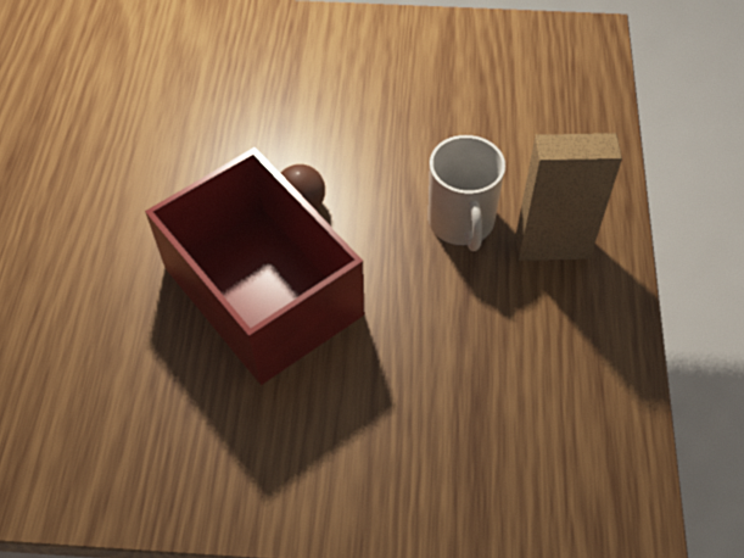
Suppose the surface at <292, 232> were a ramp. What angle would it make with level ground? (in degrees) 89 degrees
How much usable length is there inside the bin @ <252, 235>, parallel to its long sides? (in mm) 170 millimetres
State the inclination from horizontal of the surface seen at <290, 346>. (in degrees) 90 degrees
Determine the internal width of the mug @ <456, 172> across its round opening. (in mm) 71 millimetres
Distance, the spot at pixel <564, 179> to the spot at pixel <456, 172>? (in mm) 162 millimetres
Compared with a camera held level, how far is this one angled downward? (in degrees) 56 degrees
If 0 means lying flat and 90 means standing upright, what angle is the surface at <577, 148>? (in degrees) 0 degrees
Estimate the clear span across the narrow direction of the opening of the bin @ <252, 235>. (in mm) 120 millimetres
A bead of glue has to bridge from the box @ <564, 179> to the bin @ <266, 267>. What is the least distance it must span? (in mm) 177 millimetres
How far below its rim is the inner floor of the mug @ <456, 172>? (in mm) 87 millimetres
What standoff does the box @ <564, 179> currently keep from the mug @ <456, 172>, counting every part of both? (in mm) 25 millimetres
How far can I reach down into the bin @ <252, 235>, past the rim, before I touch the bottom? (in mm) 93 millimetres
